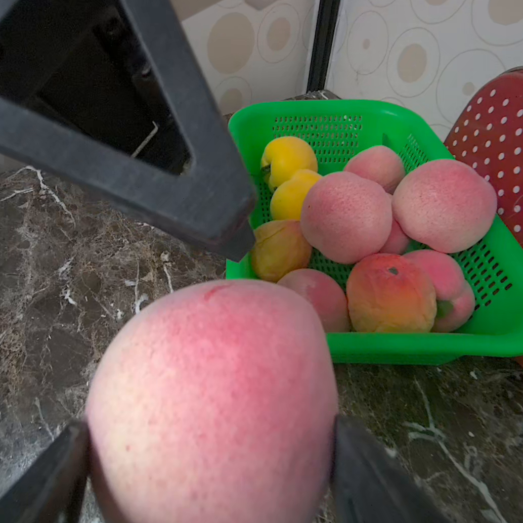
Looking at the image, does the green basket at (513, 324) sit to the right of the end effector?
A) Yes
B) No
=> A
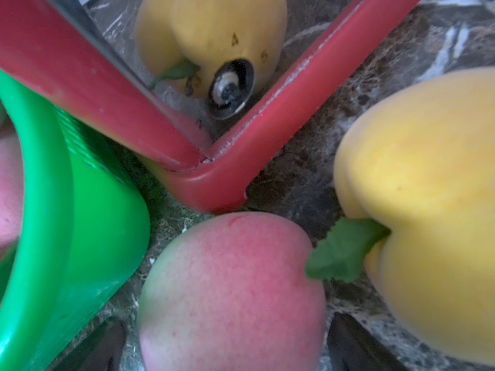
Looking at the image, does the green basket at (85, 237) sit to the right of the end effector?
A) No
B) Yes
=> A
